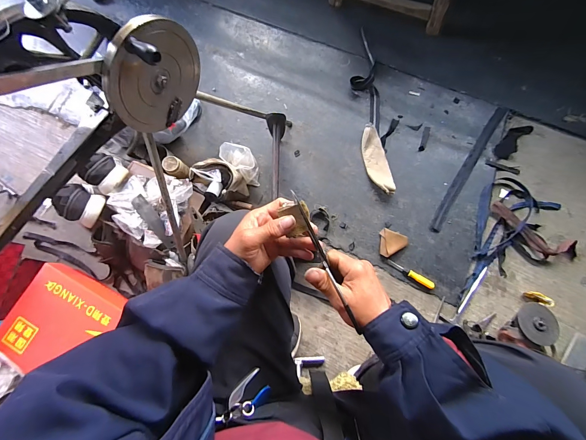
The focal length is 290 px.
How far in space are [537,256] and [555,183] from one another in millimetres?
211

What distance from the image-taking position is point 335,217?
2.659ft

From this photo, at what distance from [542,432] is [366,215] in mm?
583

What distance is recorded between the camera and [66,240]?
78.1 cm

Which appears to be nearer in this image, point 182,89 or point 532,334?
point 182,89

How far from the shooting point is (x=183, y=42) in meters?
0.449

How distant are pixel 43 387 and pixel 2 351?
54.4 centimetres

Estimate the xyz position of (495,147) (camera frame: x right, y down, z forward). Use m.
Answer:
(0.560, -0.199, 0.811)

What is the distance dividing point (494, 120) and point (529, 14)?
0.443m

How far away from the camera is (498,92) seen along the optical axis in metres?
0.861

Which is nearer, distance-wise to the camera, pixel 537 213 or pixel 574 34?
pixel 537 213

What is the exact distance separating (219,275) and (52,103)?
35.20 inches

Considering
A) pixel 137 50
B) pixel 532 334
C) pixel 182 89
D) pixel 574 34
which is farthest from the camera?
pixel 574 34

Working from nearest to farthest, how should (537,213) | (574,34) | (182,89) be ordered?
(182,89)
(537,213)
(574,34)

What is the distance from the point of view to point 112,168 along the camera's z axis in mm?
695

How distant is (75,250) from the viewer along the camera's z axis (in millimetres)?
776

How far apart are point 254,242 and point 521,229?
73.7 centimetres

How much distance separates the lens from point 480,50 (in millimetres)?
868

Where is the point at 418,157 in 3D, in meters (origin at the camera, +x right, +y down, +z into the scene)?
(0.356, -0.176, 0.836)

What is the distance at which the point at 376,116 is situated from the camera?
872 mm

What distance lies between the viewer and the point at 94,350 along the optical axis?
1.063ft

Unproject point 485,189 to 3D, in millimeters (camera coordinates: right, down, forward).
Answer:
(517, -83, 789)

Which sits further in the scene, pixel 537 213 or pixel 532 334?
pixel 537 213
